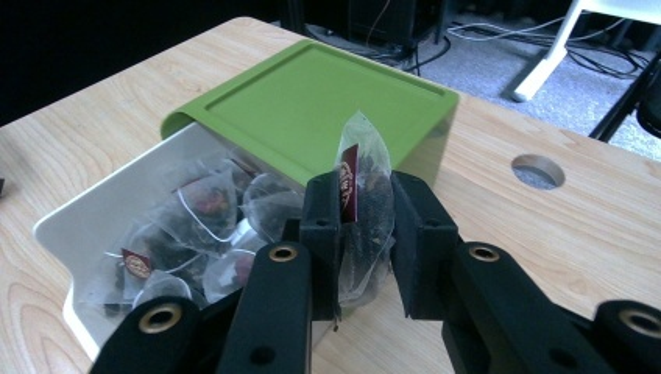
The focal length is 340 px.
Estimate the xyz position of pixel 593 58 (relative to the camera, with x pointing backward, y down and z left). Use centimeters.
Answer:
(-158.6, -60.6, -124.2)

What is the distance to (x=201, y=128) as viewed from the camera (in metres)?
0.232

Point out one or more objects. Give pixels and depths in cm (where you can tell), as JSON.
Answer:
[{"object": "clear pyramid tea bag", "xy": [359, 211]}, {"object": "white box", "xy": [70, 234], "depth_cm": 19.6}]

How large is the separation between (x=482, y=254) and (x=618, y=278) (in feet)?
0.918

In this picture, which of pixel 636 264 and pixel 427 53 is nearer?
pixel 636 264

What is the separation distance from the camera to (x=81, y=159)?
381 millimetres

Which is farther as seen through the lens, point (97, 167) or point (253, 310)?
point (97, 167)

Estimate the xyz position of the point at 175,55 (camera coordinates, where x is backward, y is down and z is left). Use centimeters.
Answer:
(-53.5, -20.9, 24.5)

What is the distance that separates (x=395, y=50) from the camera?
1.663 meters

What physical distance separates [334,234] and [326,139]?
12.8 centimetres

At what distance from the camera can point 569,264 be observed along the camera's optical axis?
274mm

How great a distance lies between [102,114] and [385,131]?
16.15 inches

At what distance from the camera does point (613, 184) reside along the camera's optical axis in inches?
12.82

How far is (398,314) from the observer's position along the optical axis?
25.4 centimetres

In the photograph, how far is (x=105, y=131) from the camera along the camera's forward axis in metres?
0.413

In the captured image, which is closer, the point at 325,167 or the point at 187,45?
the point at 325,167

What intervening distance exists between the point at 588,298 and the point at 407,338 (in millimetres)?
143

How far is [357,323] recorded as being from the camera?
0.820 ft
